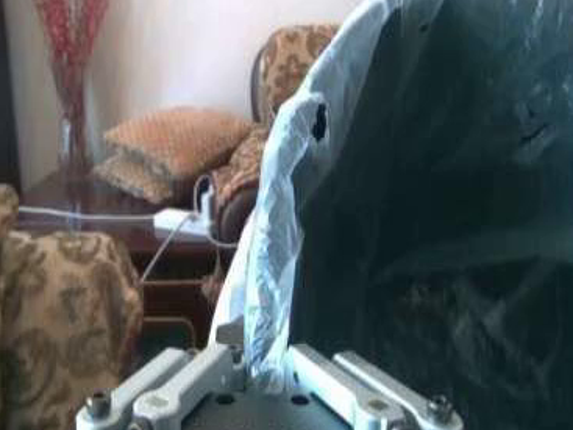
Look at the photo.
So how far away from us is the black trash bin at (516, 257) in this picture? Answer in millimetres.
293 millimetres.
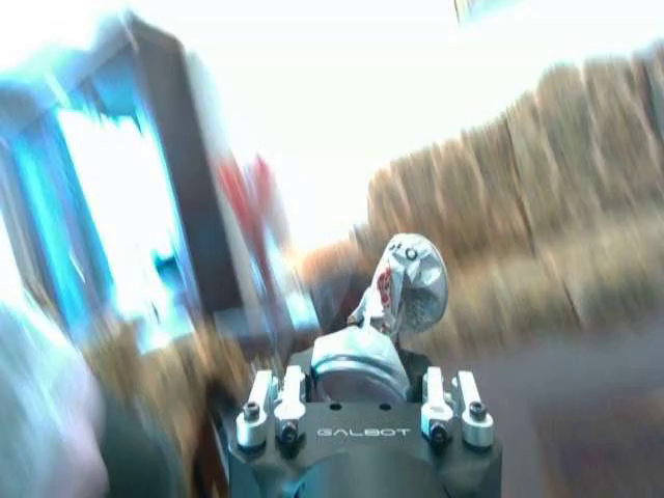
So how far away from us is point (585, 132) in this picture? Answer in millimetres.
1033 millimetres.
